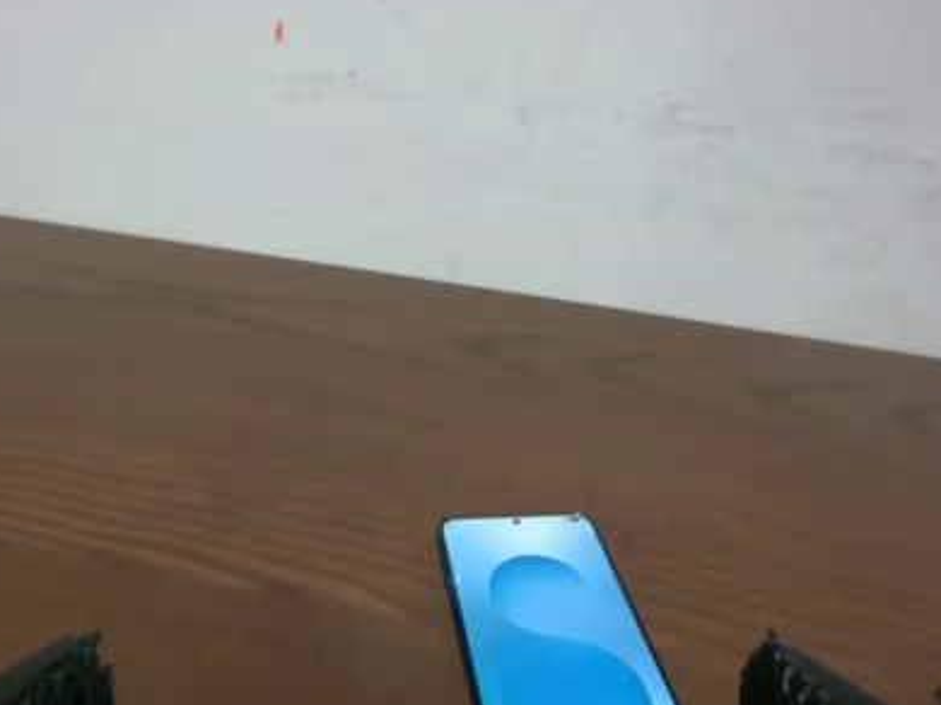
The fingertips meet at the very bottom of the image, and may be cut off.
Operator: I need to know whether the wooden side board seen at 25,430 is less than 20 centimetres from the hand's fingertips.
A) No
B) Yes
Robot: A)
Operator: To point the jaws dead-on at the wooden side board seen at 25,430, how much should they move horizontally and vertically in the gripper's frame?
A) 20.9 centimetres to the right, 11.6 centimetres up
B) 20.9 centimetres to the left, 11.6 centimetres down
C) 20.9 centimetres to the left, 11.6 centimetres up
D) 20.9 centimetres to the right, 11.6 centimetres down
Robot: B)
